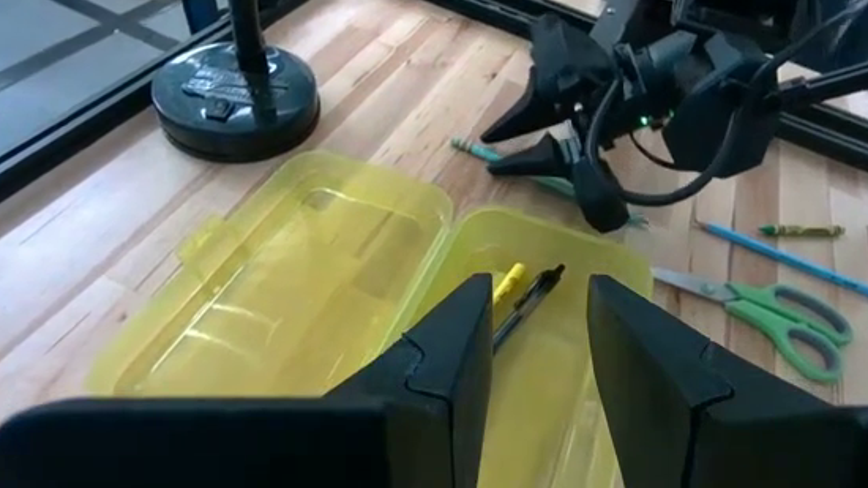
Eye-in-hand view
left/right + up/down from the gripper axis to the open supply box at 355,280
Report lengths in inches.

4.4 left and 4.4 down

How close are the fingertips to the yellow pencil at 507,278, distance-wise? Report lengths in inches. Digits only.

10.4

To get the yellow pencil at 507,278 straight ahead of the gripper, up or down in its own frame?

down

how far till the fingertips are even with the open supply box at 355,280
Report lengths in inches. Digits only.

8.8

